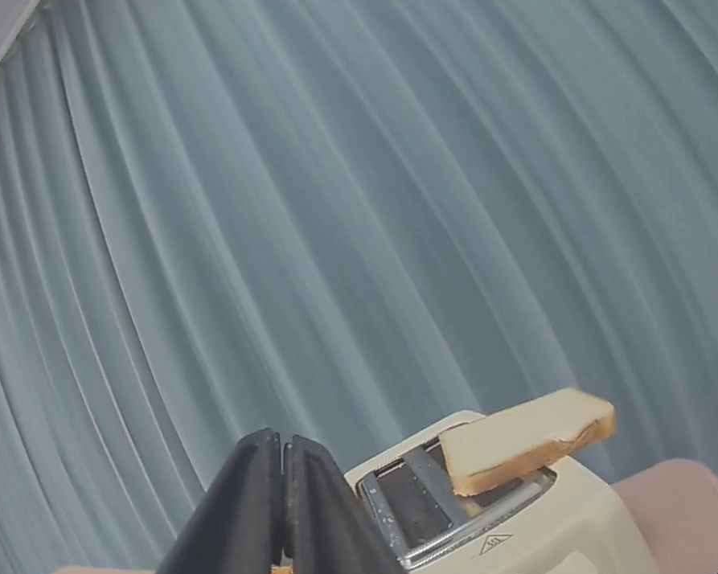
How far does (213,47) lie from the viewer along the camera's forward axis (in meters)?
0.976

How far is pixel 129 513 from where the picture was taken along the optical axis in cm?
134.3

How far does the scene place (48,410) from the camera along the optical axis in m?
1.455

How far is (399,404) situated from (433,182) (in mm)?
482

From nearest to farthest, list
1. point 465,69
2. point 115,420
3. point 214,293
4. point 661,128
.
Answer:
point 661,128, point 465,69, point 214,293, point 115,420

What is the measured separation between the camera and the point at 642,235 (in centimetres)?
70.1

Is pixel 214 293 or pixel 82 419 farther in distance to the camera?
pixel 82 419

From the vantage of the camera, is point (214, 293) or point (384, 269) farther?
point (214, 293)

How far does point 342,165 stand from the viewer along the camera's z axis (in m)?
0.869

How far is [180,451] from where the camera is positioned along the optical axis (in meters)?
1.173

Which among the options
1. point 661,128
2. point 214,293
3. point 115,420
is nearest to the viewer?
point 661,128

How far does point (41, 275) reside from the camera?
1358 mm

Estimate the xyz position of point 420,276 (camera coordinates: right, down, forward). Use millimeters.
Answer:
(126, -19, 860)

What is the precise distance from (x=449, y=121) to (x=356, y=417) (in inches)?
26.56

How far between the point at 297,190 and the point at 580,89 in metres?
0.627

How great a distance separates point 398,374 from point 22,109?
1911 mm

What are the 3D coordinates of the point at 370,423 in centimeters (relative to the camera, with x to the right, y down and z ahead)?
(3.0, 31.1, 95.1)

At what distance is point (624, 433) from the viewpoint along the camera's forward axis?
790 millimetres

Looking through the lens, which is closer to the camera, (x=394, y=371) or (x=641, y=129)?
(x=641, y=129)

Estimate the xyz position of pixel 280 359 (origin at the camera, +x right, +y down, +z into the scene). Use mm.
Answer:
(-188, 180, 1005)

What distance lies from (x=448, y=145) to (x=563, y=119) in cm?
22.3

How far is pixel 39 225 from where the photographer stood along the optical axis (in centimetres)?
135.2

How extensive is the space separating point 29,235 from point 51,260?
0.215 metres
